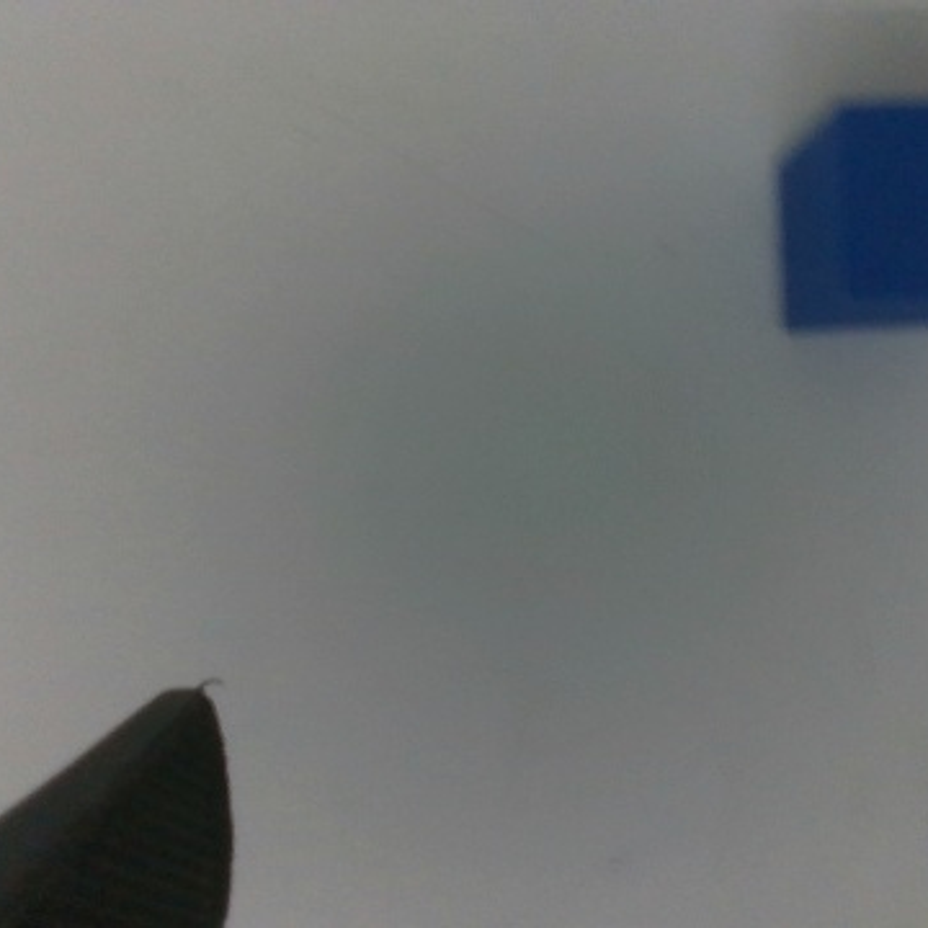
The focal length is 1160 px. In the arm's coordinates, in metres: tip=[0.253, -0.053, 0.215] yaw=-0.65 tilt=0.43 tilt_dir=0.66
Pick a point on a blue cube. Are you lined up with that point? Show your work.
Blue cube: pixel (911, 212)
Going straight down, the gripper lands at: (485, 601)
Offset right in the picture: about 0.099 m
Offset up in the picture: about 0.089 m
Picture right, in the arm's axes = (cos(yaw), sin(yaw)) = (cos(-0.65), sin(-0.65)) = (0.796, -0.605)
Picture up, in the arm's axes = (-sin(yaw), cos(yaw)) = (0.605, 0.796)
Move = offset right * picture right + offset up * picture up = 0.099 * (0.796, -0.605) + 0.089 * (0.605, 0.796) = (0.133, 0.011) m
Goal = tip + move = (0.253, -0.053) + (0.133, 0.011) = (0.386, -0.042) m
Distance to move = sqrt(0.133^2 + 0.011^2) = 0.133 m
Lined up (within 0.02 m)? 0.133 >= 0.02, so no
